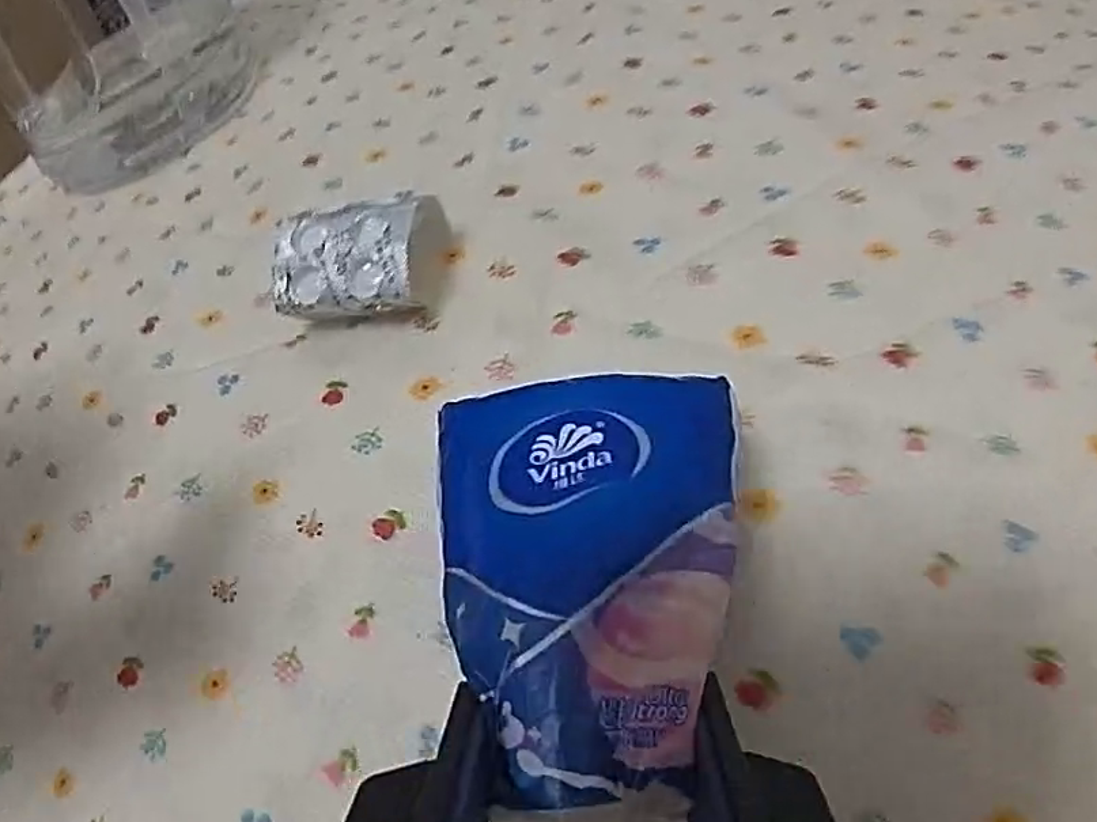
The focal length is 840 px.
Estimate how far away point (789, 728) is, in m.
0.143
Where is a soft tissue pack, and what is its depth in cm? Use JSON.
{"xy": [590, 561], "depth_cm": 11.8}
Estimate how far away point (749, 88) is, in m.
0.262
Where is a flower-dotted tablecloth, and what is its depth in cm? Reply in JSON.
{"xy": [1056, 317], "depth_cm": 18.4}
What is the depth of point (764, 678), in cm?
14.9
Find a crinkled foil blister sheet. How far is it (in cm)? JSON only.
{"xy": [352, 262], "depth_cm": 20.7}
